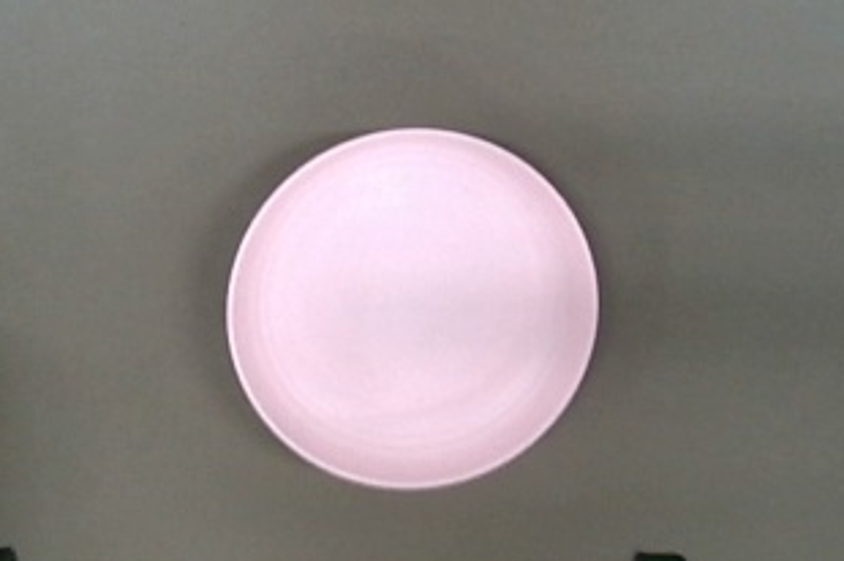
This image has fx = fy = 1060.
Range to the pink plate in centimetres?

57.6

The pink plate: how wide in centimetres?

19.7

